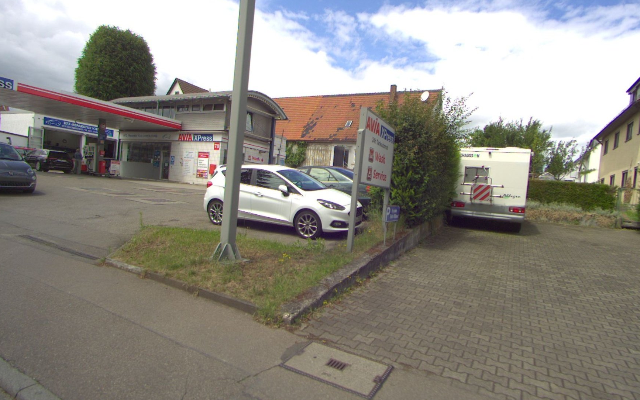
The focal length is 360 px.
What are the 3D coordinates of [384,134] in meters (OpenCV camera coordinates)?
(1.24, -1.21, 7.04)

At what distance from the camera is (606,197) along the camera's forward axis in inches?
596

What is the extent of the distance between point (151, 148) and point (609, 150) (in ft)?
127

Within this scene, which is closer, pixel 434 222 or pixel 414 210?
pixel 414 210

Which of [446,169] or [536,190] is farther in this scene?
[536,190]

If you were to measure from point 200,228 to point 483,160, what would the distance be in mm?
8952

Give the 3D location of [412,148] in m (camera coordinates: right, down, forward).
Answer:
(2.07, -1.10, 8.12)

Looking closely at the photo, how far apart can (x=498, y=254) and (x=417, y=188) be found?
8.05 feet

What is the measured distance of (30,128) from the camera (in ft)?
112

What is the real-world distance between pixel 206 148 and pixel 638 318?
81.7ft

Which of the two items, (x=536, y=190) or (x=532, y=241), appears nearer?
(x=532, y=241)

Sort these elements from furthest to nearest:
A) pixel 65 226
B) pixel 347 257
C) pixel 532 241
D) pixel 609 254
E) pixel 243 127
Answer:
pixel 532 241 > pixel 609 254 > pixel 65 226 > pixel 347 257 > pixel 243 127

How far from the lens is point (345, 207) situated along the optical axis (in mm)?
7714

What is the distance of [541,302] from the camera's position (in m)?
5.19

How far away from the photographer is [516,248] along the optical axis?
30.5ft

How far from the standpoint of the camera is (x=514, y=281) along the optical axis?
6267mm

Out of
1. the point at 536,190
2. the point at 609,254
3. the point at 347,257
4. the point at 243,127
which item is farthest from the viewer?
the point at 536,190

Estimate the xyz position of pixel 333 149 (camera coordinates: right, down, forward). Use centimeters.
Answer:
(144, -525, 3916)

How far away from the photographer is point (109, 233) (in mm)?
7703

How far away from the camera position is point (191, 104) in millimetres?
26933

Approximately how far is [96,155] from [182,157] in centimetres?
572

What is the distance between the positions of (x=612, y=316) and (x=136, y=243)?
23.7 feet

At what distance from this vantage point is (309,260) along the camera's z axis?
5.74m
